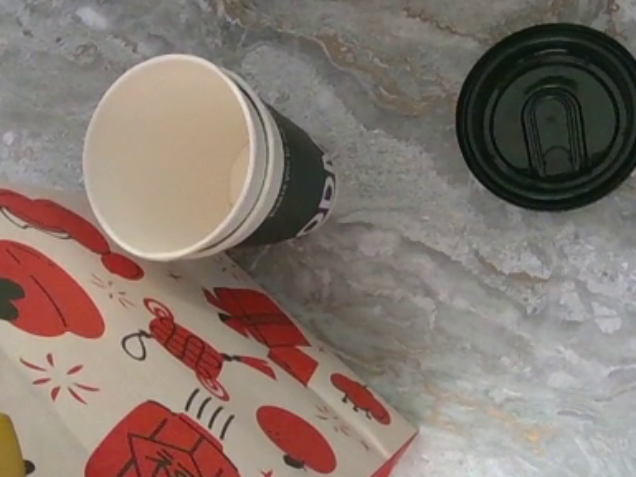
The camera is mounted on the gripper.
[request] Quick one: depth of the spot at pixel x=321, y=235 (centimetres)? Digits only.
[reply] 38.3
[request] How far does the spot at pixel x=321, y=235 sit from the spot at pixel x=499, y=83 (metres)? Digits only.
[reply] 0.133
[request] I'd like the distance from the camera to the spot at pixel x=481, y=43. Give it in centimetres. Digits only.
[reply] 34.7
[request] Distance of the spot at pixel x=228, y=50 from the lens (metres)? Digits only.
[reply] 0.414
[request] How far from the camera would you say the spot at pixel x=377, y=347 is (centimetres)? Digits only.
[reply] 36.6
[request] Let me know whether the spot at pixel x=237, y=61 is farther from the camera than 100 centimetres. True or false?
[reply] False.
